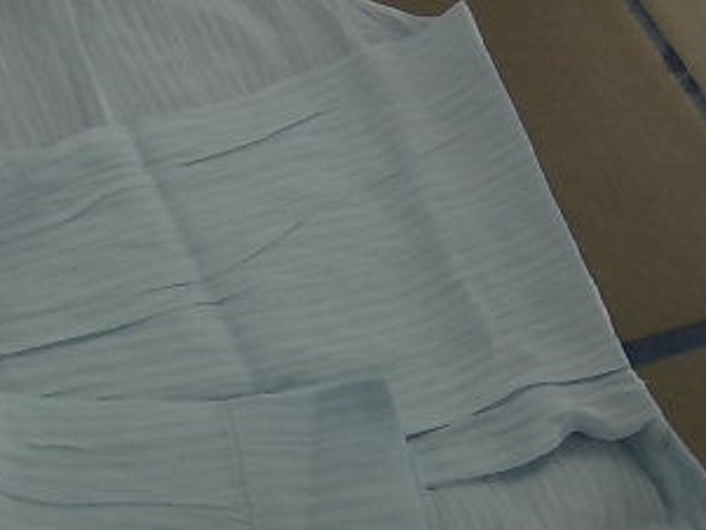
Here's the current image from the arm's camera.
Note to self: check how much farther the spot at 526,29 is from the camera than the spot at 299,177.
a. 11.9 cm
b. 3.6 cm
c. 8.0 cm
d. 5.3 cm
a. 11.9 cm

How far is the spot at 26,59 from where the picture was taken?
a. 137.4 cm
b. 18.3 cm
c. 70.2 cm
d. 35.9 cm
d. 35.9 cm

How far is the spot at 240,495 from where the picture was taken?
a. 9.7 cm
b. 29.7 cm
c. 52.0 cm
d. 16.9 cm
b. 29.7 cm

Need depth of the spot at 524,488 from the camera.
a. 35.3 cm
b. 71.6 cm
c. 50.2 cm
a. 35.3 cm

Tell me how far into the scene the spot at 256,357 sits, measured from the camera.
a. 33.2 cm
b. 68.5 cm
a. 33.2 cm

